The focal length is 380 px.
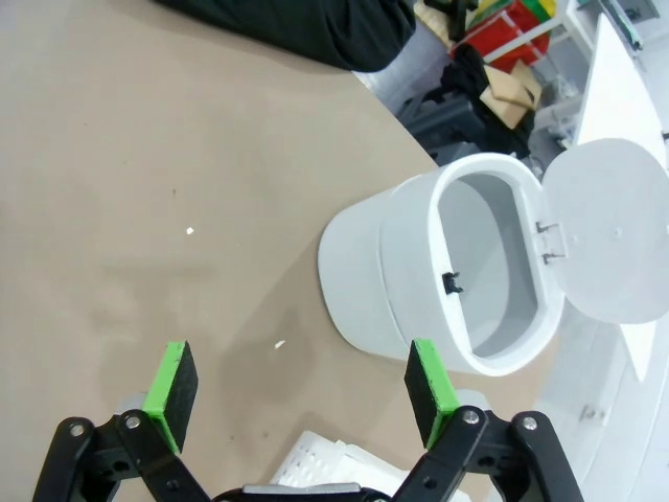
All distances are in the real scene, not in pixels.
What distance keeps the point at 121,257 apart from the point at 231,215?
0.087 m

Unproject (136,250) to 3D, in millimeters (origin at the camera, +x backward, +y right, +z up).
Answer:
(-241, -138, 7)

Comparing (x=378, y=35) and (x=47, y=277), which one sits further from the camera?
(x=378, y=35)

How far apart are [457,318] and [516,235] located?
0.346ft

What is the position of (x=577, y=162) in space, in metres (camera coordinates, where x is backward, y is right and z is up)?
(-0.201, 0.153, 0.062)

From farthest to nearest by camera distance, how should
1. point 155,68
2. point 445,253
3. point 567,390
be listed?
1. point 567,390
2. point 155,68
3. point 445,253

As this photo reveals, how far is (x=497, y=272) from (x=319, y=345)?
15.2 centimetres

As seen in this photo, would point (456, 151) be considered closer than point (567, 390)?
Yes

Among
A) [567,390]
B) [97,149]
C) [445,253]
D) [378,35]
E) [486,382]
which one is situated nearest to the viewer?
[445,253]

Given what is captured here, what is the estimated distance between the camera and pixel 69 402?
20.6cm

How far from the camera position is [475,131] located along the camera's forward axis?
1.187 metres

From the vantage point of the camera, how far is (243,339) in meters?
0.271

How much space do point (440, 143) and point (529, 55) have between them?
75.9 cm

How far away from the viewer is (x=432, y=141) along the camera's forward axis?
4.427ft

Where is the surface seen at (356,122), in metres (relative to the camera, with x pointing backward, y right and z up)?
(-0.337, 0.021, 0.127)

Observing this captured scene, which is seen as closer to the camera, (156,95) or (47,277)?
(47,277)

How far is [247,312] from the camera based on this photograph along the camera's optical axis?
0.275 meters

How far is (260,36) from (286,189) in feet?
0.474

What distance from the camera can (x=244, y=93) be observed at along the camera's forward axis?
0.947ft

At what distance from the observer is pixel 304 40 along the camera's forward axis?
30.1 cm

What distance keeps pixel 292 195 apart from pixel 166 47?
0.168m

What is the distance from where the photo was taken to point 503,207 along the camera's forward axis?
260 millimetres

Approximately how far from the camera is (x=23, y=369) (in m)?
0.193
